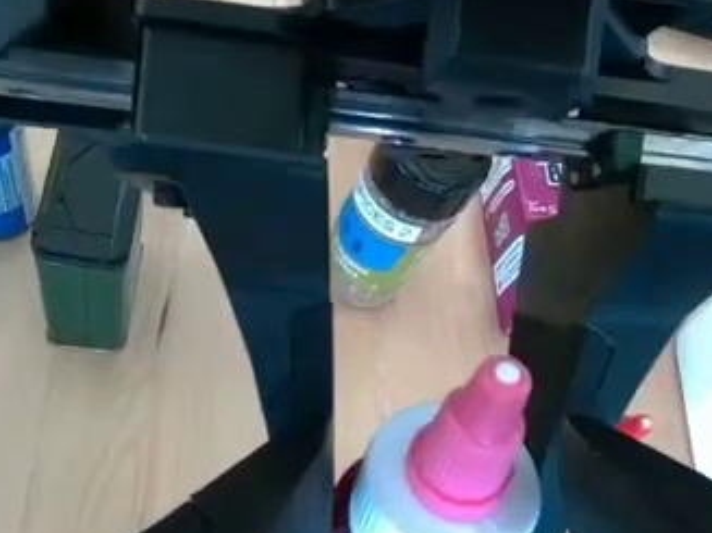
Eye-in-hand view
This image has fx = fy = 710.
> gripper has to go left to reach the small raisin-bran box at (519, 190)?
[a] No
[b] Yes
a
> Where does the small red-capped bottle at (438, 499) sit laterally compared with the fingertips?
0.4 centimeters to the left.
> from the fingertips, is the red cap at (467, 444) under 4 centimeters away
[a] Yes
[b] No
a
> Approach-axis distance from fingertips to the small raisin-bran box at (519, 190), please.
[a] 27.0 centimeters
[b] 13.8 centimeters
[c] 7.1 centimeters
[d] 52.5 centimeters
a
